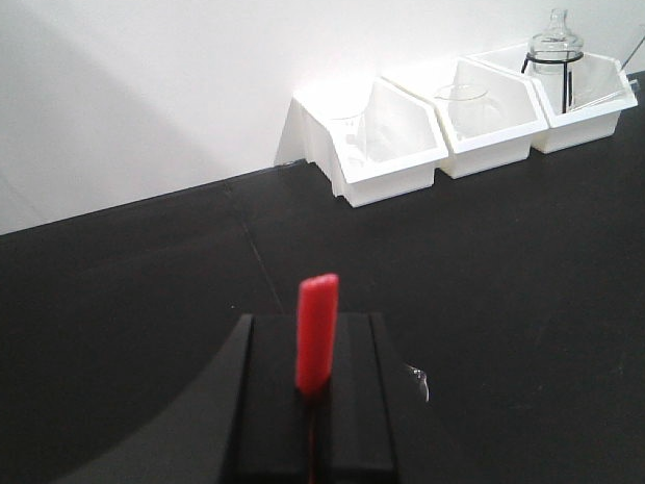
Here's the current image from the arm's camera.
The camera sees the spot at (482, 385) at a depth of 45.2 centimeters.
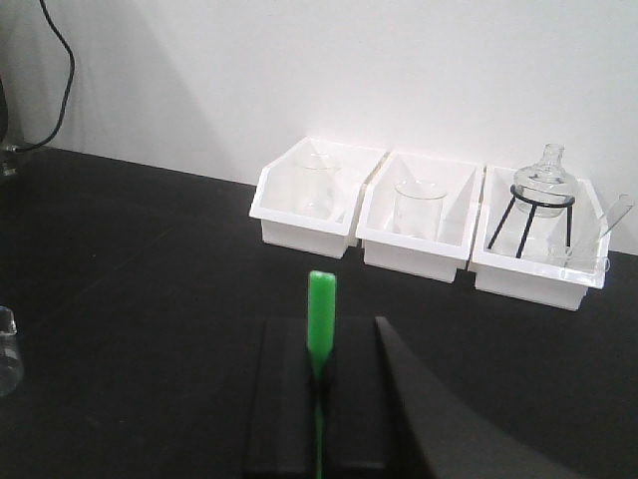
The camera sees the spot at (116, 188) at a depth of 91.9 centimeters.
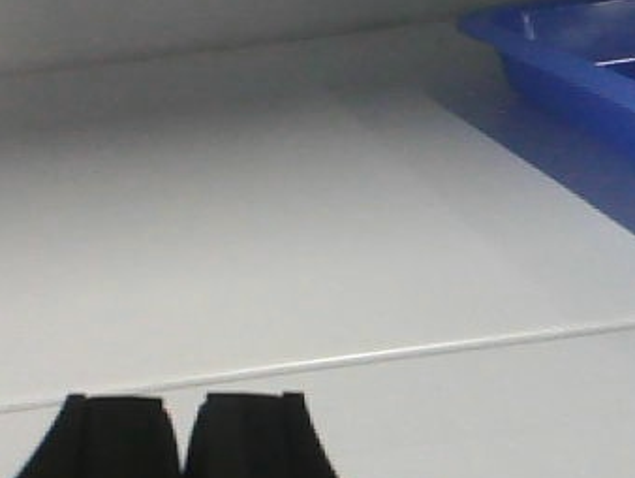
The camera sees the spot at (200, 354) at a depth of 21.4 centimeters.
